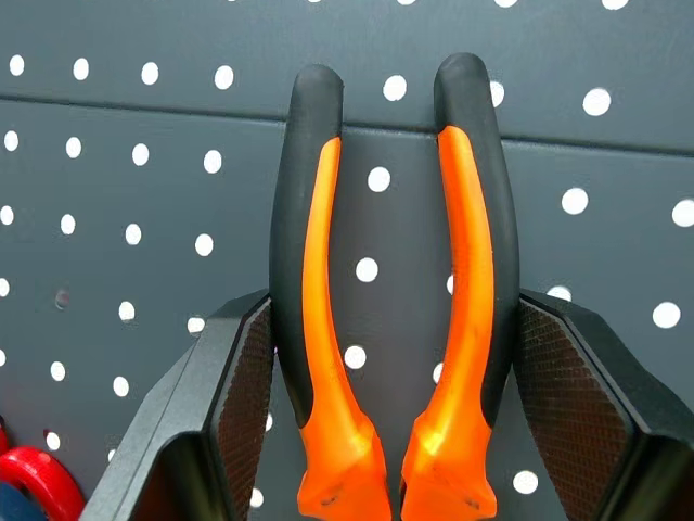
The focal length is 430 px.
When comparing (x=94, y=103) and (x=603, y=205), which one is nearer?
(x=603, y=205)

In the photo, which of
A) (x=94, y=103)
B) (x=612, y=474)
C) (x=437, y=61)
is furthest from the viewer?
(x=94, y=103)

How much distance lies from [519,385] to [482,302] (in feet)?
0.071

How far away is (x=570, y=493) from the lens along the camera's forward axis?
0.232ft

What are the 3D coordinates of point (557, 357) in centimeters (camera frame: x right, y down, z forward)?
(3.8, 1.7, 7.4)

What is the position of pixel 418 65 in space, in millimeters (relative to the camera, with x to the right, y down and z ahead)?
(20, -50, 109)

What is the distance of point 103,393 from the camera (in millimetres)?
130

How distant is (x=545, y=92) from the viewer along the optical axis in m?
0.103

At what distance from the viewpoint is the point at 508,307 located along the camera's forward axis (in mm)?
84

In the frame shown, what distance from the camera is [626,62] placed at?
10.0 centimetres

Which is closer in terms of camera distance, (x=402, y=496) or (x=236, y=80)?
(x=402, y=496)

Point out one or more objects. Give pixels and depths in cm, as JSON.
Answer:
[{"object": "orange-and-black pliers", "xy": [325, 272], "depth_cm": 8.6}]

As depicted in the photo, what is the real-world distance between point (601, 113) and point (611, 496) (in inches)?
3.26

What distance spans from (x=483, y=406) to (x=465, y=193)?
42mm

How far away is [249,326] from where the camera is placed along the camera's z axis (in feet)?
0.249

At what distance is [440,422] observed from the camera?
0.081 metres

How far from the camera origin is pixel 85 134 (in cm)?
13.1

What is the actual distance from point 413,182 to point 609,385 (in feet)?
0.209
